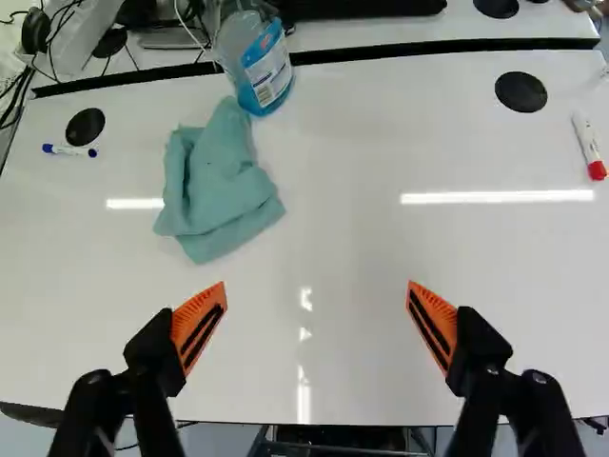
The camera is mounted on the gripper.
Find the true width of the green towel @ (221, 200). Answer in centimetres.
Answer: Roughly 17.9 centimetres
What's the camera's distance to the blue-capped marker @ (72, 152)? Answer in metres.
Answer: Roughly 0.424 metres
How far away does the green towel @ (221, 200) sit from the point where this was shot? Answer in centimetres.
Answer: Roughly 33.6 centimetres
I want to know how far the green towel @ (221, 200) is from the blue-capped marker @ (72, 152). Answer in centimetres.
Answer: Roughly 35.5 centimetres
